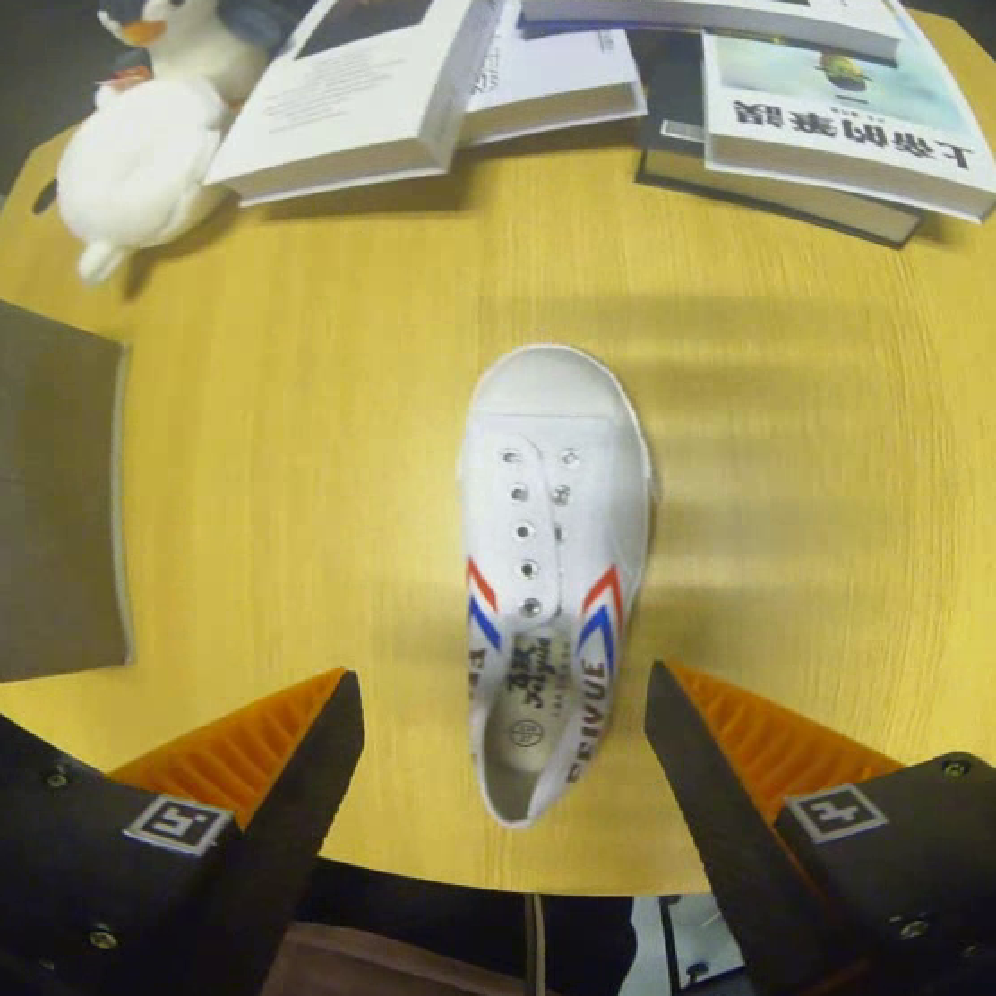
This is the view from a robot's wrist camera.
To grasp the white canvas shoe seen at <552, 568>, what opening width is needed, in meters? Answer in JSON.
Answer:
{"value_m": 0.073}
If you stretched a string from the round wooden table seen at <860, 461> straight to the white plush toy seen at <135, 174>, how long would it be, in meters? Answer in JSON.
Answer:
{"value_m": 0.479}
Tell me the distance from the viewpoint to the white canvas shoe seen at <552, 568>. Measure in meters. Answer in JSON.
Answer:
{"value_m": 0.232}
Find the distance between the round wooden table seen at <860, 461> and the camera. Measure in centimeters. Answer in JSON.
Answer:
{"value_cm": 25.6}
